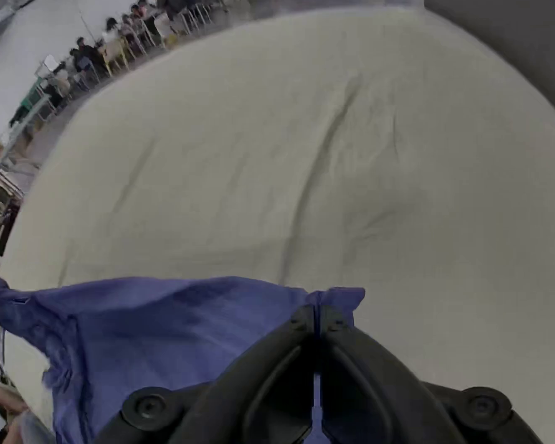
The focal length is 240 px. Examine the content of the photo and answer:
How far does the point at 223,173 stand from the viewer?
345 mm

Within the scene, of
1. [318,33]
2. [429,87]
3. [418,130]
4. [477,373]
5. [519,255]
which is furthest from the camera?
[318,33]

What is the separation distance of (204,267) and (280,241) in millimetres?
99

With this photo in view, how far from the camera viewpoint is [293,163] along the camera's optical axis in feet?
1.042

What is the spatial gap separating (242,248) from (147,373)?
0.556 ft

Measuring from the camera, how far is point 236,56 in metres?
0.595

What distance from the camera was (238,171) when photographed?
0.338m

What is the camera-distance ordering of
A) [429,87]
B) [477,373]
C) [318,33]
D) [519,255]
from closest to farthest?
[477,373] < [519,255] < [429,87] < [318,33]

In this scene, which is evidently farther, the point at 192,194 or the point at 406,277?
the point at 192,194

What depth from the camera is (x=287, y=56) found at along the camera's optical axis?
0.509 meters

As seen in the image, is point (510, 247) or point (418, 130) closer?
point (510, 247)

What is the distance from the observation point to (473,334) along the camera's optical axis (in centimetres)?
15.8

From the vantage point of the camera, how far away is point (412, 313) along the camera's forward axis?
19.1 cm

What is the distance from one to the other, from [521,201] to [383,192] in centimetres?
19.7

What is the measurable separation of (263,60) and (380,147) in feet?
1.422

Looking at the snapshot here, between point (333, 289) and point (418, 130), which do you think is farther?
point (418, 130)

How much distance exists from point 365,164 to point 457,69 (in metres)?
0.383

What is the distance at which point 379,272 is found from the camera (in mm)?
219

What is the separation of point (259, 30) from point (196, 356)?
3.265ft

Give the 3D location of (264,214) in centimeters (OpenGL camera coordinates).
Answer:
(-1.6, 0.9, -29.0)

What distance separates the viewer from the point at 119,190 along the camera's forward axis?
0.414 meters

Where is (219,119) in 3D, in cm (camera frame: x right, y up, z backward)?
(-11.5, 19.3, -42.3)

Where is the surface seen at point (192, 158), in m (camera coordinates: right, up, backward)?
(-0.148, 0.107, -0.386)
